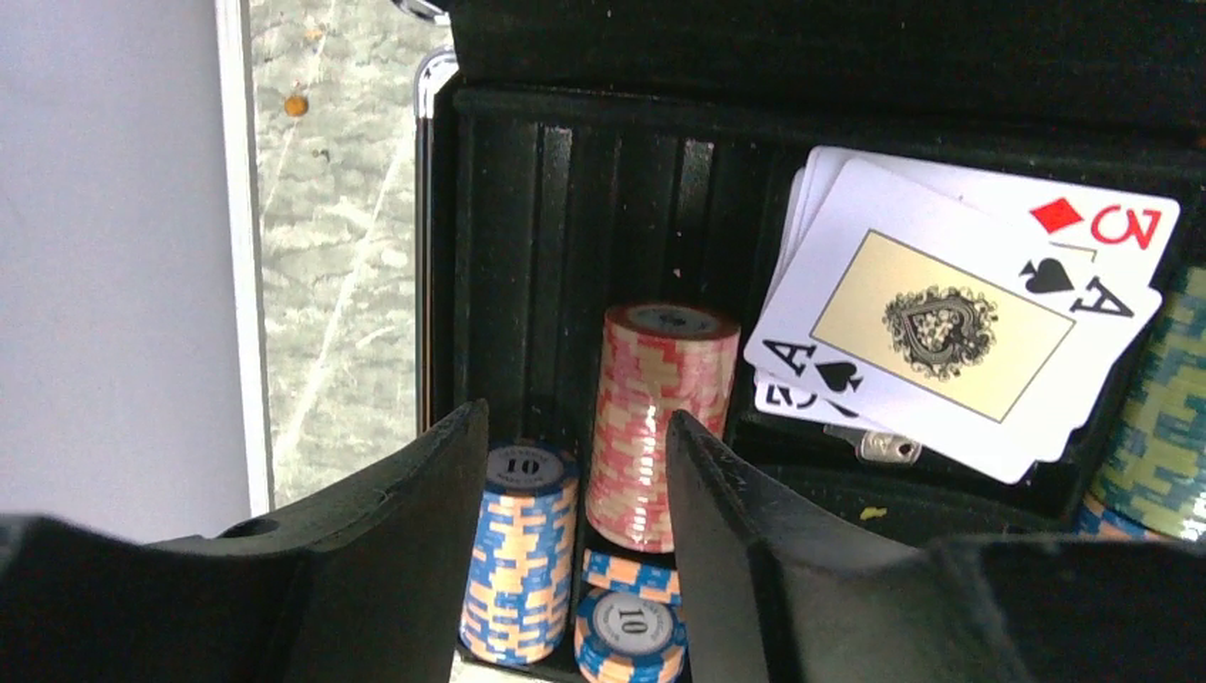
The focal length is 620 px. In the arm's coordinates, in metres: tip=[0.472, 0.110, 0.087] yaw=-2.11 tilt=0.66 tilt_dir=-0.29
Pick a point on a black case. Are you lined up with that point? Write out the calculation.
Black case: pixel (617, 141)
Going straight down, the gripper lands at: (599, 380)
Offset right in the picture ≈ 0.001 m
Offset up in the picture ≈ 0.067 m
Picture right, in the arm's axes = (cos(yaw), sin(yaw)) = (cos(-2.11), sin(-2.11)) = (-0.513, -0.858)
Picture up, in the arm's axes = (-sin(yaw), cos(yaw)) = (0.858, -0.513)
Move = offset right * picture right + offset up * picture up = 0.001 * (-0.513, -0.858) + 0.067 * (0.858, -0.513) = (0.057, -0.035) m
New position = tip + move = (0.472, 0.110) + (0.057, -0.035) = (0.529, 0.075) m
Distance to move = sqrt(0.057^2 + (-0.035)^2) = 0.067 m
Lined up (within 0.02 m)? 0.067 >= 0.02, so no
